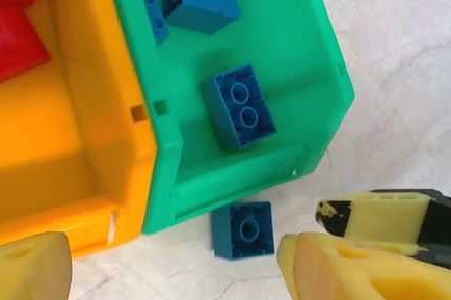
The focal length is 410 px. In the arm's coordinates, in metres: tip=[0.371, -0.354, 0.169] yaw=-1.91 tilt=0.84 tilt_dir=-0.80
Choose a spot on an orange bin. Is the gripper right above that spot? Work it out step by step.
Orange bin: pixel (98, 162)
Spot straight below the gripper: (79, 237)
Offset right in the image ≈ 0.011 m
Offset up in the image ≈ 0.037 m
Image right, in the arm's axes = (cos(yaw), sin(yaw)) = (cos(-1.91), sin(-1.91)) = (-0.333, -0.943)
Image up, in the arm's axes = (-sin(yaw), cos(yaw)) = (0.943, -0.333)
Move = offset right · image right + offset up · image up = 0.011 · (-0.333, -0.943) + 0.037 · (0.943, -0.333) = (0.031, -0.023) m
Target = tip + move = (0.371, -0.354) + (0.031, -0.023) = (0.402, -0.377) m
Length of the move = √(0.031² + (-0.023)²) = 0.039 m
Lined up (within 0.02 m)? 0.039 ≥ 0.02, so no
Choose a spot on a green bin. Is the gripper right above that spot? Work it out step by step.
Green bin: pixel (316, 58)
Spot straight below the gripper: (79, 237)
Offset right in the image ≈ 0.120 m
Offset up in the image ≈ 0.094 m
Image right, in the arm's axes = (cos(yaw), sin(yaw)) = (cos(-1.91), sin(-1.91)) = (-0.333, -0.943)
Image up, in the arm's axes = (-sin(yaw), cos(yaw)) = (0.943, -0.333)
Move = offset right · image right + offset up · image up = 0.120 · (-0.333, -0.943) + 0.094 · (0.943, -0.333) = (0.049, -0.144) m
Target = tip + move = (0.371, -0.354) + (0.049, -0.144) = (0.420, -0.498) m
Length of the move = √(0.049² + (-0.144)²) = 0.152 m
Lined up (within 0.02 m)? 0.152 ≥ 0.02, so no
